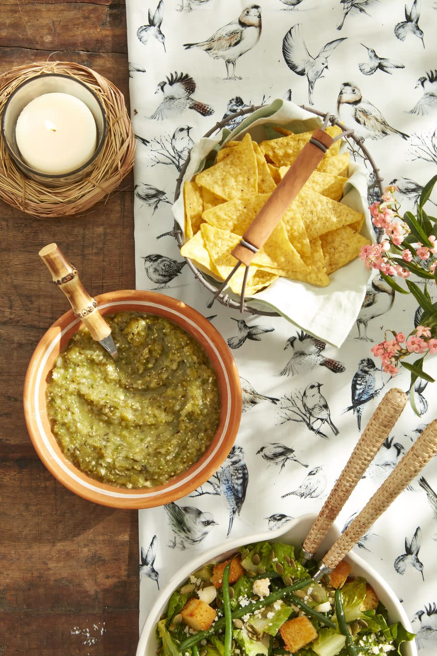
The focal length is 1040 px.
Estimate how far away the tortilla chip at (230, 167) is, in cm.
94.8
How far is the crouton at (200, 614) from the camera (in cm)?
94.2
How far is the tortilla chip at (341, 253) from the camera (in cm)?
94.8
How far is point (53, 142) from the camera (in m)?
0.978
